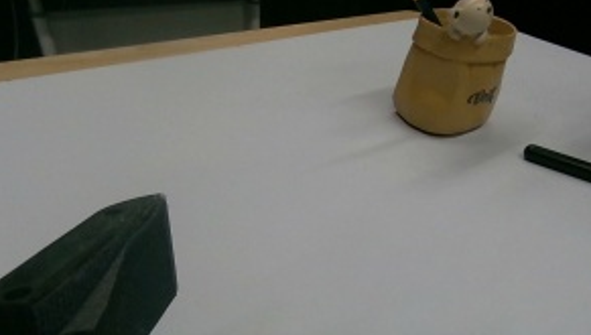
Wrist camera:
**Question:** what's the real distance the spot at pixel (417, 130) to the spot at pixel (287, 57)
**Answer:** As the crow flies, the spot at pixel (417, 130) to the spot at pixel (287, 57) is 17.5 centimetres.

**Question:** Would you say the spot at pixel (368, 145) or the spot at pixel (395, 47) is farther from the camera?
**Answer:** Given the spot at pixel (368, 145) and the spot at pixel (395, 47), the farther one from the lens is the spot at pixel (395, 47).

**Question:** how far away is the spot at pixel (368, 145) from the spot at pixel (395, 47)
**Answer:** Straight-line distance, the spot at pixel (395, 47) to the spot at pixel (368, 145): 23.9 centimetres.

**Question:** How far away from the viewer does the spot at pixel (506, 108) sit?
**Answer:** Looking through the camera, the spot at pixel (506, 108) is about 38.3 centimetres away.

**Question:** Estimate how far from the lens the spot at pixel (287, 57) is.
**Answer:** Judging by eye, the spot at pixel (287, 57) is 45.6 centimetres from the camera.

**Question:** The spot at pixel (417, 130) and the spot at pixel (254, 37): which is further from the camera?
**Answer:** Depth comparison of the spot at pixel (417, 130) and the spot at pixel (254, 37): the farther is the spot at pixel (254, 37).

